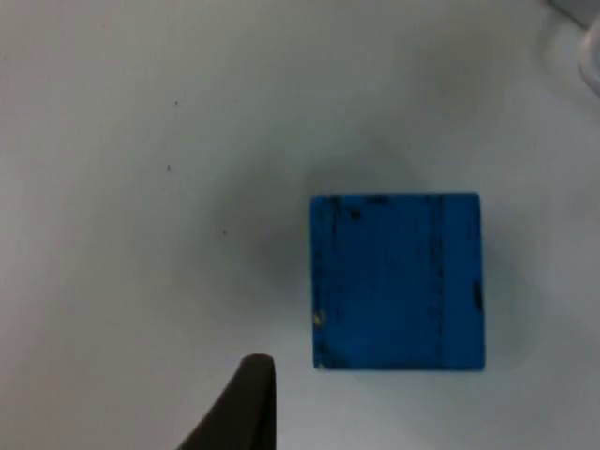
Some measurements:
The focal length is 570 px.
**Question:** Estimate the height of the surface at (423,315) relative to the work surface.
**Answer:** roughly 4.9 centimetres

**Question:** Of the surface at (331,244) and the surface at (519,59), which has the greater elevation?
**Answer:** the surface at (331,244)

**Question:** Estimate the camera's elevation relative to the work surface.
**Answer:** roughly 22.0 centimetres

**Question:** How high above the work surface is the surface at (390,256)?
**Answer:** roughly 4.8 centimetres

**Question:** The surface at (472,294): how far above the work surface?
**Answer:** roughly 4.9 centimetres

